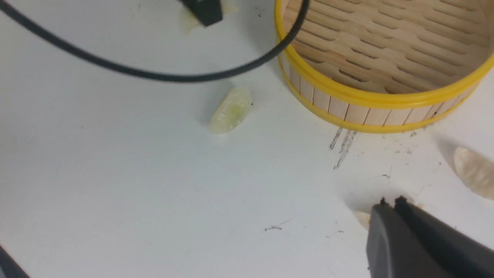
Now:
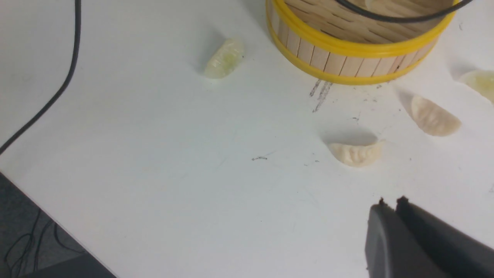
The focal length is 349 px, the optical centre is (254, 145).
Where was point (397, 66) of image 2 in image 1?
[434, 112]
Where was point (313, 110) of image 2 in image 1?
[334, 167]
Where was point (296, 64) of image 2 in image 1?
[312, 111]
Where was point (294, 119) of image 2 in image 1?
[312, 178]
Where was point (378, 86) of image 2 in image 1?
[412, 134]
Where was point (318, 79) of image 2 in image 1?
[340, 128]
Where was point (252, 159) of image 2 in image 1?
[264, 229]
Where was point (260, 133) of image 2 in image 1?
[272, 197]
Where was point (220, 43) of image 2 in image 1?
[226, 90]
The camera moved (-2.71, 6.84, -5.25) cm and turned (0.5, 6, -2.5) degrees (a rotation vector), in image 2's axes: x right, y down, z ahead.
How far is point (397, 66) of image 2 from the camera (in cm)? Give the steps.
Match in image 1: (434, 112)
Lens distortion: small
With the camera's turn undone = (434, 112) rotated by (-0.5, -6, 2.5) degrees = (391, 123)
Disparity in y = 123 - 66 = 57 px
Pixels from centre = 123 - 145 = -22 px
Depth = (focal length * move down - pixels from centre * move ahead) / disparity = (349 * 6.84 - (-22) * (-5.25)) / 57 = (2387.16 - 115.5) / 57 = 2271.66 / 57 = 39.9 cm
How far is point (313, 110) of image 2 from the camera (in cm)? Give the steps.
Match in image 1: (334, 167)
Lens distortion: small
With the camera's turn undone = (334, 167) rotated by (-0.5, -6, 2.5) degrees = (295, 172)
Disparity in y = 172 - 110 = 62 px
Pixels from centre = 172 - 145 = 27 px
Depth = (focal length * move down - pixels from centre * move ahead) / disparity = (349 * 6.84 - 27 * (-5.25)) / 62 = (2387.16 - (-141.75)) / 62 = 2528.91 / 62 = 40.8 cm
